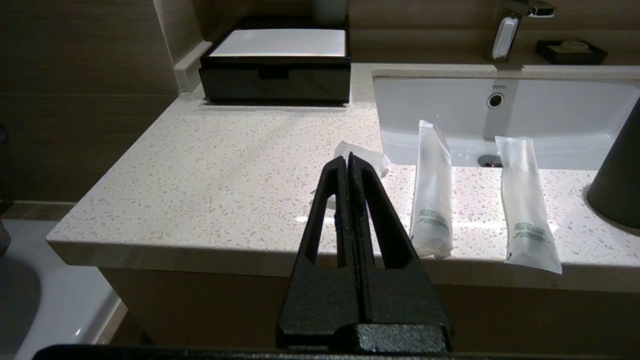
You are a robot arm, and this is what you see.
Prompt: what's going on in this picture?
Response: a black gripper reaches over a speckled white bathroom counter with a sink, a couple of slim wrapped packets and a dark box with a white top.

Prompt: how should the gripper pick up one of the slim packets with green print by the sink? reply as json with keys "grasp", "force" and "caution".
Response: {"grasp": "pinch across the narrow width near the middle", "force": "light", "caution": "the thin wrapper may crumple or slip, so lift slowly"}

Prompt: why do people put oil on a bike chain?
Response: oil cuts friction between the moving parts and helps keep the chain from rusting.

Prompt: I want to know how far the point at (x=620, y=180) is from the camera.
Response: 283 mm.

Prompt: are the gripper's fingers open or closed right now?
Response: closed, tips together

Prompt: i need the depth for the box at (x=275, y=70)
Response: 453 mm.

